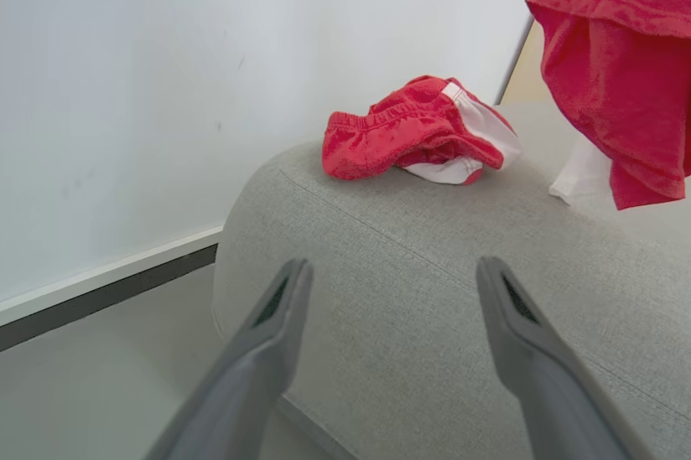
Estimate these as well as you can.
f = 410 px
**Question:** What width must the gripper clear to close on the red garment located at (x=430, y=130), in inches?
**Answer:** about 4.0 inches

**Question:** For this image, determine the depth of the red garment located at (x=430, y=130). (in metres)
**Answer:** about 0.354 metres

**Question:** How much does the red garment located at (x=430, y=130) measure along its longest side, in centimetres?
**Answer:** about 18.5 centimetres

